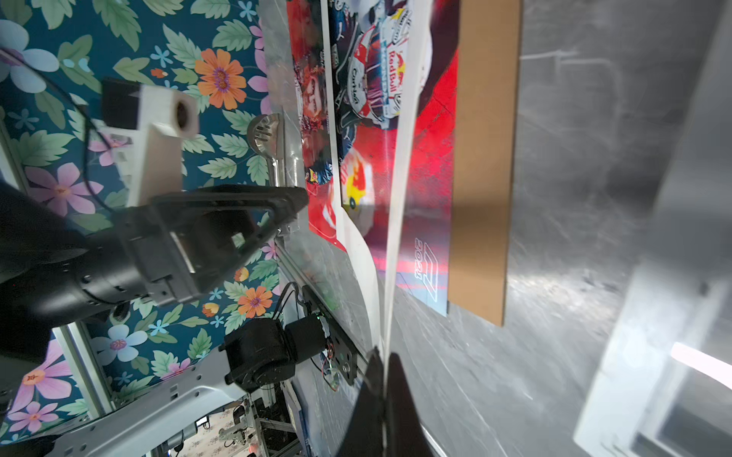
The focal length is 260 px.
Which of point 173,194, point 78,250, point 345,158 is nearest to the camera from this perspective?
point 173,194

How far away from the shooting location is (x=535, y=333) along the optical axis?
161 mm

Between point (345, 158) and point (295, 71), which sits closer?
point (345, 158)

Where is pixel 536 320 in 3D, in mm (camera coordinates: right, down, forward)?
(95, 57, 159)

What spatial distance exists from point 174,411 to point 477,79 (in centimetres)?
46.1

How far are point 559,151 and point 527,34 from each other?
0.06 m

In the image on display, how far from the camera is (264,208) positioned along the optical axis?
179mm

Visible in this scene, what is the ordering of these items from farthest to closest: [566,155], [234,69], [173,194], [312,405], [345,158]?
[312,405], [234,69], [345,158], [173,194], [566,155]

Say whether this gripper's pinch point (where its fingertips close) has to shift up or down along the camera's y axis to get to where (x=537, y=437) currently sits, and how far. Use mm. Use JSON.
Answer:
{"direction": "down", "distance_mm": 86}

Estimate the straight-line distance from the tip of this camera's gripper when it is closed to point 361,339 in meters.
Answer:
0.29

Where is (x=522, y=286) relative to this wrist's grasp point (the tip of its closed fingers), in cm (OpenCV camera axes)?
(8.9, -1.2, 6.8)

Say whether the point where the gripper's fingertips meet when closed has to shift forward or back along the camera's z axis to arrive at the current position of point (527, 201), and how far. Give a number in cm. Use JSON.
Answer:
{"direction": "forward", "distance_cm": 5.7}

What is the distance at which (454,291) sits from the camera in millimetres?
206

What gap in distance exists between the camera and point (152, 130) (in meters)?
0.18

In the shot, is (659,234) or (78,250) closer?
(659,234)

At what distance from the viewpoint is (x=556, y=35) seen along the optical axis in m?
0.13

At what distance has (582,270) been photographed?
135 mm

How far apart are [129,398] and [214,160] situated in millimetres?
549

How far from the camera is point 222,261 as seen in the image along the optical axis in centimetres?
17.4

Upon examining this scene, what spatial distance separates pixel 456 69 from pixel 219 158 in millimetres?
575

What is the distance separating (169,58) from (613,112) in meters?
0.67

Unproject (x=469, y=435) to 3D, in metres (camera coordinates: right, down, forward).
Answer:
(0.075, 0.176, 0.225)

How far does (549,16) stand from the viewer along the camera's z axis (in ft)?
0.42

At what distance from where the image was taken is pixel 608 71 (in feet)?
0.38

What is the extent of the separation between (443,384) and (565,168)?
0.20 metres

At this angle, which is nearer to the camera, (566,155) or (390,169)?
(566,155)

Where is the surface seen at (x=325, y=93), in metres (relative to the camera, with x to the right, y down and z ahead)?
(-0.072, -0.150, 0.321)
